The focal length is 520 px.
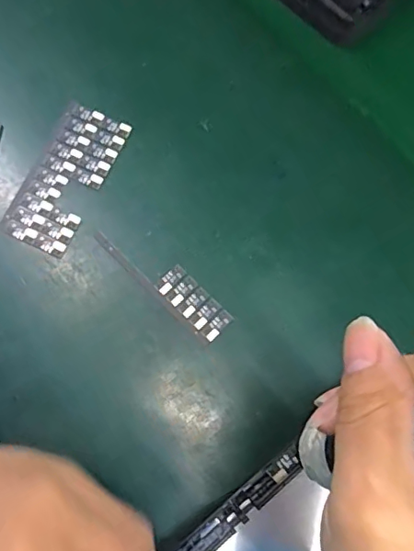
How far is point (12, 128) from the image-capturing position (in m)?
0.34

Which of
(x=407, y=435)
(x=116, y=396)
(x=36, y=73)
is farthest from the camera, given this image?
(x=36, y=73)

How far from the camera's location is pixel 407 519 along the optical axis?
0.448 feet

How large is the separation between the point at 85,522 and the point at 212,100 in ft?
0.91

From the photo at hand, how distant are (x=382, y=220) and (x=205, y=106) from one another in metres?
0.14

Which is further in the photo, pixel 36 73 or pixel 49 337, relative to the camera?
pixel 36 73

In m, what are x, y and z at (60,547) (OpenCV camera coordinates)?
(-0.055, 0.102, 0.179)

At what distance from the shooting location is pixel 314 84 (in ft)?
1.22

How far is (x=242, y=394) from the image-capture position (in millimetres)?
303

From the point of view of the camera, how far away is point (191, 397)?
30.3 centimetres

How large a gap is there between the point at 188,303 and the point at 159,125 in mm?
123

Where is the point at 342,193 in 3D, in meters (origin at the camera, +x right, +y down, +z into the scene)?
(0.085, -0.050, 0.349)

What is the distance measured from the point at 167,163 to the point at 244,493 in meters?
0.21

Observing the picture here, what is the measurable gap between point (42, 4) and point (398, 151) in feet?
0.83

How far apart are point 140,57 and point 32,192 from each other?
0.12 m

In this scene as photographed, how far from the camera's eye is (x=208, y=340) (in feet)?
1.03

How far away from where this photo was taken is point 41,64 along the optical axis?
0.35 m

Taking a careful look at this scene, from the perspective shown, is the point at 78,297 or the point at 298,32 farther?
the point at 298,32

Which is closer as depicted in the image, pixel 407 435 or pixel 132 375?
pixel 407 435

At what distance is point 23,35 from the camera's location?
35.1cm

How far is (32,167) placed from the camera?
33.6cm

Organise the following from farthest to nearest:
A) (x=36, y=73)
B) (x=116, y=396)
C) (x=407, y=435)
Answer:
(x=36, y=73) → (x=116, y=396) → (x=407, y=435)

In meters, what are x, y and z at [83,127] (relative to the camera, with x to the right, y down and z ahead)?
(-0.083, -0.094, 0.346)
